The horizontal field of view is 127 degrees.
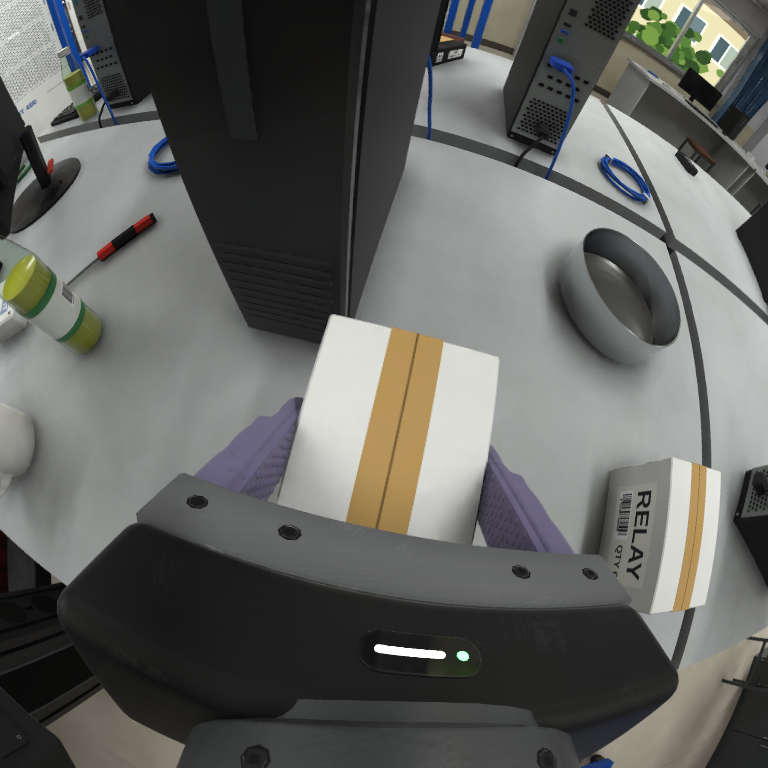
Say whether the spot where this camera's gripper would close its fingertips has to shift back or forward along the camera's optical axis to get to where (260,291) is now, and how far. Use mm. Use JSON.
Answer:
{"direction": "forward", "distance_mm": 58}

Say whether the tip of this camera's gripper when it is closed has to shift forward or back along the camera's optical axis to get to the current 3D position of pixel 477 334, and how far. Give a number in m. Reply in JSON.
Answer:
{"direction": "forward", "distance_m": 0.158}

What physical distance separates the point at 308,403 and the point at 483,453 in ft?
0.273

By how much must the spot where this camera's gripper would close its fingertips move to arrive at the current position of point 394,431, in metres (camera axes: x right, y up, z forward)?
(0.002, 0.010, -0.031)

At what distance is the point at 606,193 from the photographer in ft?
1.577

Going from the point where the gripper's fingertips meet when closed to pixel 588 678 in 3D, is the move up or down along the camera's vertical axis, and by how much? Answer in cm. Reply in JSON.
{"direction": "down", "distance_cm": 1.8}

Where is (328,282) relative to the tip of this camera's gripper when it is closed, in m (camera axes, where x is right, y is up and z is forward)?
(-0.038, 0.096, 0.030)

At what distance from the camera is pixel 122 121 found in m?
0.458

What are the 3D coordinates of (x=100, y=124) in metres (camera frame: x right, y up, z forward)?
(-0.646, 0.591, 0.434)

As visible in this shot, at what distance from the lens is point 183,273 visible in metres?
0.327

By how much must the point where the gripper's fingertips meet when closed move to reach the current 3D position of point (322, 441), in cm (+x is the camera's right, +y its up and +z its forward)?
(-2.9, 0.6, -3.6)

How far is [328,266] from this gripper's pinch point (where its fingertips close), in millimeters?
108

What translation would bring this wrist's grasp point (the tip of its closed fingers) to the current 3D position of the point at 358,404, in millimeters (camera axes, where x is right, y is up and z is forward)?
(-14, 21, -29)

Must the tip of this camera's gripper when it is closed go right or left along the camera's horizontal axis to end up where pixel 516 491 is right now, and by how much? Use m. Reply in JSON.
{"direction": "right", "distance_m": 0.050}

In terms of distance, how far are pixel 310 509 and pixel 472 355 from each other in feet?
0.347

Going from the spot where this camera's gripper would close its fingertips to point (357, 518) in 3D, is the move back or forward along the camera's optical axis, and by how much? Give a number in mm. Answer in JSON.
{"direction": "back", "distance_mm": 45}

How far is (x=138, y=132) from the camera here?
0.417 metres

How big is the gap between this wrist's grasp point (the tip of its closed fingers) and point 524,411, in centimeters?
19.3

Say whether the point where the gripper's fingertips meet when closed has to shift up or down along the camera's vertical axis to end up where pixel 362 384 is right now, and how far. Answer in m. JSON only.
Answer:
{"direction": "up", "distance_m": 0.030}

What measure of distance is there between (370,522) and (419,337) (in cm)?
9.0
